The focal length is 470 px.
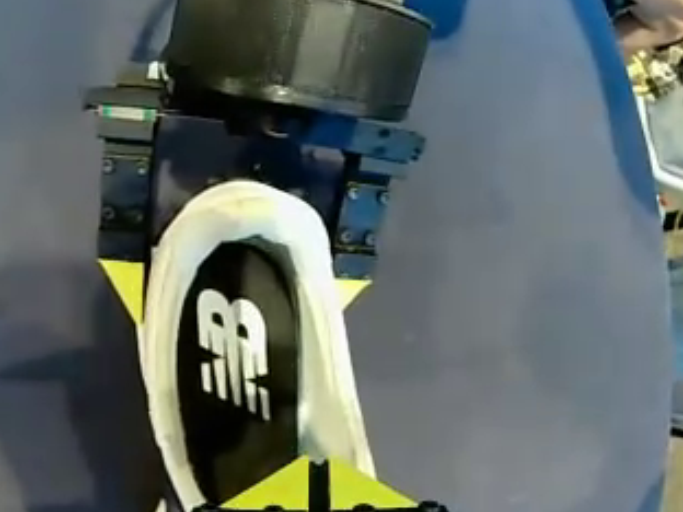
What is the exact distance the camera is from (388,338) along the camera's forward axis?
0.876 ft

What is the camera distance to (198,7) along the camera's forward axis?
0.089 meters

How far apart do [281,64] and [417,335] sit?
21.2 centimetres

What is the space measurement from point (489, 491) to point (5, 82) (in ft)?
1.336

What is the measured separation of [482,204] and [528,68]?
14.4cm

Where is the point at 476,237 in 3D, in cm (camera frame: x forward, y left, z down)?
(29.9, -8.9, -1.3)

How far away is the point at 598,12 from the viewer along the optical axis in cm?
41.3

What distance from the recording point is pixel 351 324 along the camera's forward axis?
10.24 inches

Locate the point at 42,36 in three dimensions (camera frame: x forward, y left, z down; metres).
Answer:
(0.217, 0.180, -0.138)

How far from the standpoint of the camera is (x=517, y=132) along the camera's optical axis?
329 mm

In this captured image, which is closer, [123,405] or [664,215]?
[123,405]

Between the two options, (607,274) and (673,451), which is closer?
(607,274)

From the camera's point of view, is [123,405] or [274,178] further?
[274,178]

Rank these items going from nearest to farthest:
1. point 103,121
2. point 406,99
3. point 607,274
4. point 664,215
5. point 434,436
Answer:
1. point 406,99
2. point 103,121
3. point 434,436
4. point 607,274
5. point 664,215

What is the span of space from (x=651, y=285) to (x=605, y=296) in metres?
0.081

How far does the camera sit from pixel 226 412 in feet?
0.622

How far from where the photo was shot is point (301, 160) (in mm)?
264

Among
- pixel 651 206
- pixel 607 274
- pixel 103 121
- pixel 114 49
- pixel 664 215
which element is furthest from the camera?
pixel 664 215

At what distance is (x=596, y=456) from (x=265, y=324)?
1.014 ft

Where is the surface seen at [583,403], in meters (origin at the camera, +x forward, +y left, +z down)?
(0.319, -0.193, 0.114)

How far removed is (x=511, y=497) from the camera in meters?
0.285

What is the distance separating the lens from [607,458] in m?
0.325

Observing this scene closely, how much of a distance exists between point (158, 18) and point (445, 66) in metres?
0.200
